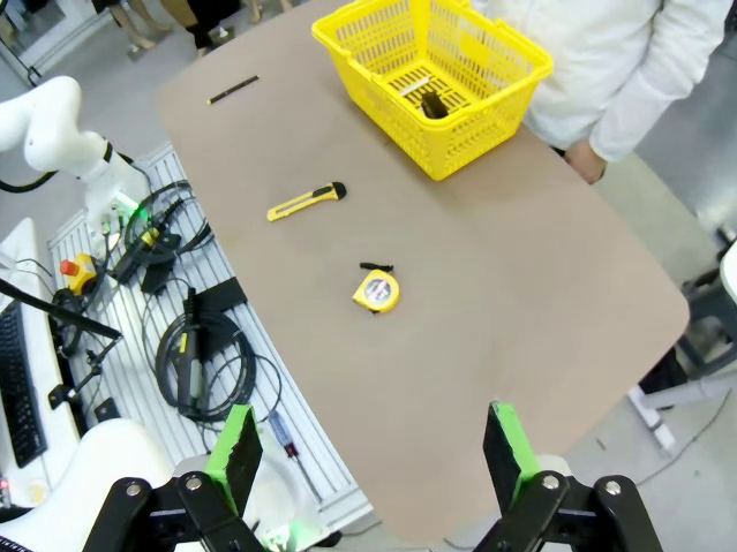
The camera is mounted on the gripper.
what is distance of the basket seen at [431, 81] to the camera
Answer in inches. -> Approximately 31.0 in
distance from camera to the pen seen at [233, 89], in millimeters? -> Approximately 874 mm
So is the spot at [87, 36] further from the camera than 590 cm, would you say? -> No
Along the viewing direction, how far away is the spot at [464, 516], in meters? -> Approximately 0.499 m
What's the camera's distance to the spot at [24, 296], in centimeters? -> Approximately 50.2 cm
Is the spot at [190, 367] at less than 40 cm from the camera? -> No
